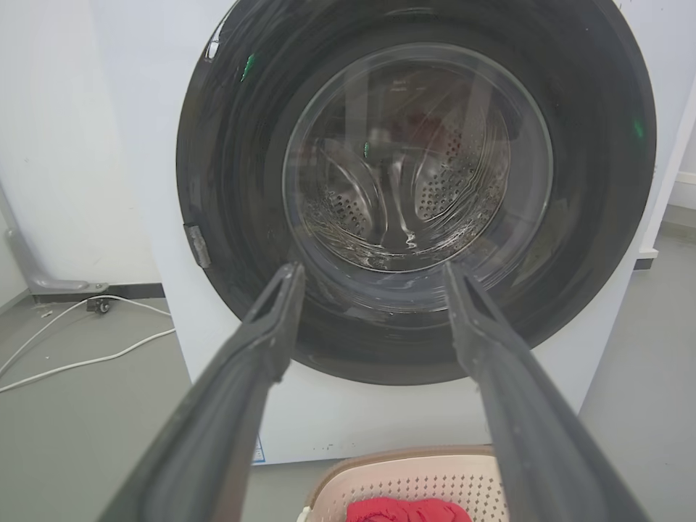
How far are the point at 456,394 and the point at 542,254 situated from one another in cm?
25.8

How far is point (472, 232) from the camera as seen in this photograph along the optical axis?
462 mm

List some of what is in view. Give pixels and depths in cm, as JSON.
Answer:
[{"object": "door", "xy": [231, 181], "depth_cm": 35.9}]

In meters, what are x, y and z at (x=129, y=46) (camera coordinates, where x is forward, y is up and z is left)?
(0.321, 0.192, 0.196)

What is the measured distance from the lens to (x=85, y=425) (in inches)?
29.18

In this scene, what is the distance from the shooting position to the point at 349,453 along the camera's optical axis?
593mm

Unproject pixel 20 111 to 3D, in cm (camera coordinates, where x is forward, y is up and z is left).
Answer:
(88.8, 36.7, 80.2)

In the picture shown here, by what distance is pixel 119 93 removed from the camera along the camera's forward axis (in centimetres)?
33.9

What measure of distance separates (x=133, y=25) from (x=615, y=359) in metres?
1.06

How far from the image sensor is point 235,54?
0.30 meters

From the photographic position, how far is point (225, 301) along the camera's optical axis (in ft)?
1.35

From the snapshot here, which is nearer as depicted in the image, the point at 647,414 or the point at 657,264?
the point at 647,414

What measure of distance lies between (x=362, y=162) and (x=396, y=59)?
4.63 inches

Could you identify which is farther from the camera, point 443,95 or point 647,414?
point 647,414

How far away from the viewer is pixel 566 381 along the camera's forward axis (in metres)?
0.53

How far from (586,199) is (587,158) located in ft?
0.15

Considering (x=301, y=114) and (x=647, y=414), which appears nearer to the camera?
(x=301, y=114)

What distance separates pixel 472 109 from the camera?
373 millimetres
